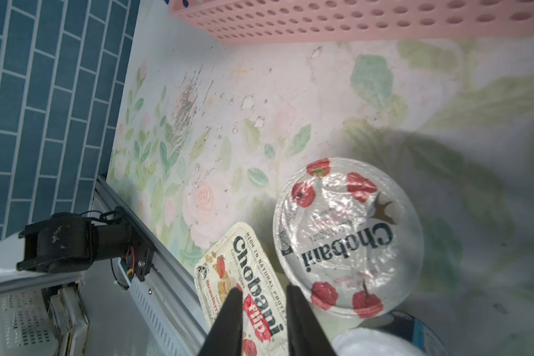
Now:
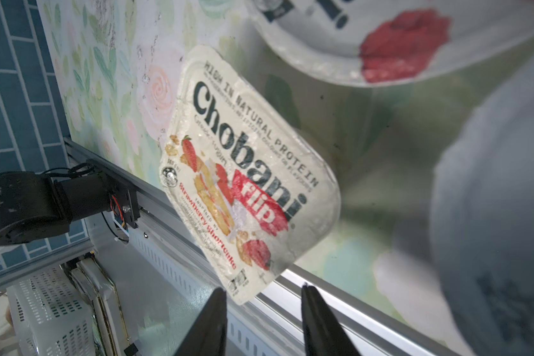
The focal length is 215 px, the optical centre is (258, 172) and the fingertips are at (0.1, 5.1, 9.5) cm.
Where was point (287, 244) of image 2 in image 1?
[268, 350]
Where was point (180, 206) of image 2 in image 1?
[202, 295]
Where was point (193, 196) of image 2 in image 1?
[214, 293]
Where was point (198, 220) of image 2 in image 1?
[212, 310]
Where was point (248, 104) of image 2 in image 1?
[264, 266]
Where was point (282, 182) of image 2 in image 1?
[273, 313]
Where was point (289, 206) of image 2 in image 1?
[273, 328]
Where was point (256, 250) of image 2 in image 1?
[248, 347]
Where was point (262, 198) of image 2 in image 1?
[259, 317]
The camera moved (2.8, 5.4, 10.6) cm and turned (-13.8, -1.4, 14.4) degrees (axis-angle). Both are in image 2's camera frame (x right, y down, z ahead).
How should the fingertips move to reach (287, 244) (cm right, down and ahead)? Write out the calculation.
Match in image 1: (268, 350)
Lens distortion: small, but non-square pixels can throw off triangulation
Depth ≈ 9.8 cm
Right of the camera ≈ 1.3 cm
Down from the camera ≈ 3.0 cm
Offset = (right, down, depth) - fingertips = (1.3, 3.0, 9.8) - (0.1, 5.1, 9.5) = (1.2, -2.1, 0.3) cm
Between the fingers? maybe
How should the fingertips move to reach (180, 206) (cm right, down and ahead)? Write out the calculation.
Match in image 1: (202, 295)
Lens distortion: small
Corrected for the turn = (202, 295) rotated by (13.8, 1.4, -14.4) degrees = (236, 242)
Parallax in x = 236 - 180 = 56 px
Pixels from centre = 236 - 258 = -22 px
Depth = (focal length * move right - pixels from centre * move ahead) / parallax = (215 * 2.8 - (-22) * 10.6) / 56 = (602 - (-233.2)) / 56 = 835.2 / 56 = 14.9 cm
Right of the camera ≈ -5.5 cm
Down from the camera ≈ 2.2 cm
Offset = (right, down, depth) - fingertips = (-5.5, 2.2, 14.9) - (0.1, 5.1, 9.5) = (-5.6, -2.9, 5.4) cm
Between the fingers? no
